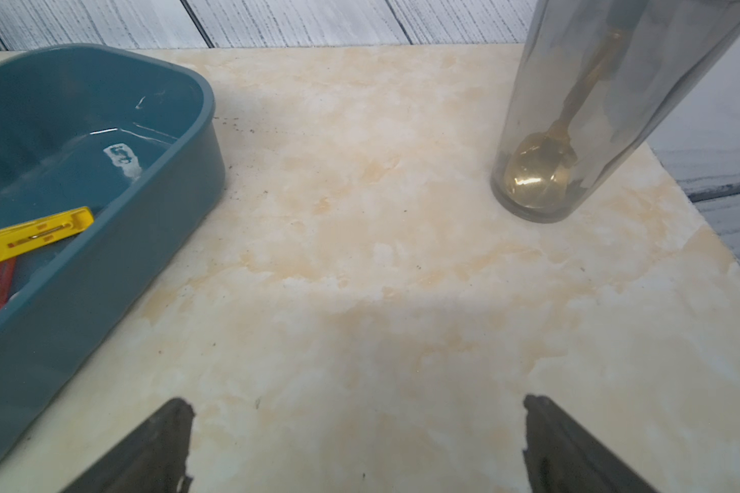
gripper nearer the yellow clothespin @ 31,233 vs the storage box @ 117,264:
The storage box.
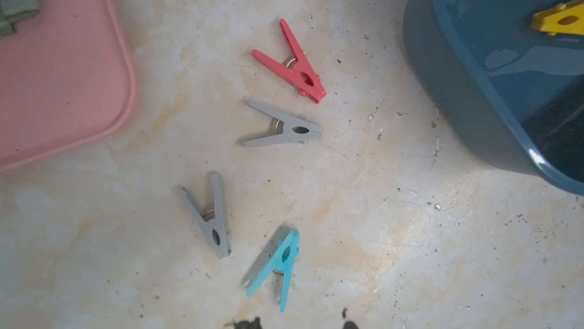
gripper nearer the grey pin @ 213,216 vs the red pin @ 292,60:
The grey pin.
